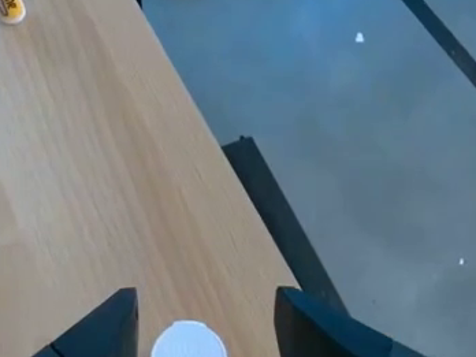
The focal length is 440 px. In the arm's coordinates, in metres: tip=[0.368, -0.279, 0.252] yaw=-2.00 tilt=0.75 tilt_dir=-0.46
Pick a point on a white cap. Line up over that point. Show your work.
White cap: pixel (188, 352)
Spot straight below the gripper: (200, 335)
Offset right in the picture ≈ -0.004 m
Offset up in the picture ≈ -0.005 m
Picture right, in the arm's axes = (cos(yaw), sin(yaw)) = (cos(-2.00), sin(-2.00)) = (-0.416, -0.909)
Picture up, in the arm's axes = (-sin(yaw), cos(yaw)) = (0.909, -0.416)
Move = offset right * picture right + offset up * picture up = -0.004 * (-0.416, -0.909) + (-0.005) * (0.909, -0.416) = (-0.003, 0.006) m
Goal = tip + move = (0.368, -0.279) + (-0.003, 0.006) = (0.365, -0.273) m
Length of the move = sqrt((-0.003)^2 + 0.006^2) = 0.007 m
Lined up before moving (within 0.02 m)? 0.007 < 0.02, so yes
